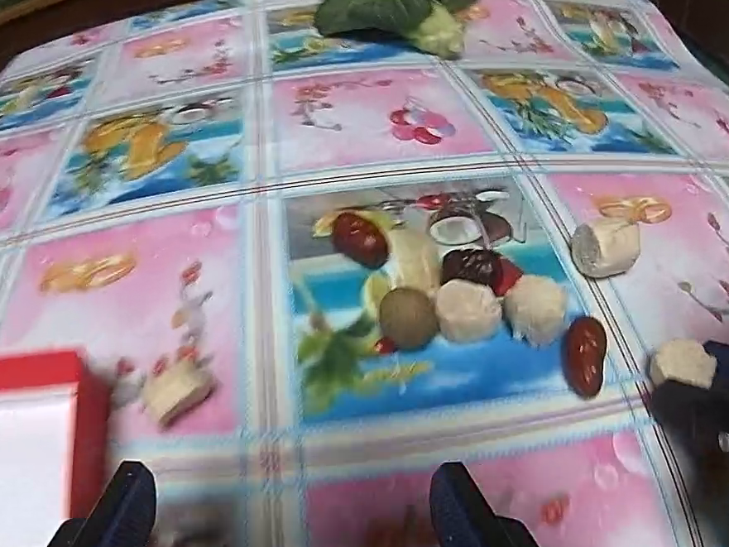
the brown round fruit at pixel (405, 312) physical width (meters)	0.021
the brown round fruit at pixel (405, 312) depth estimate (meters)	0.178
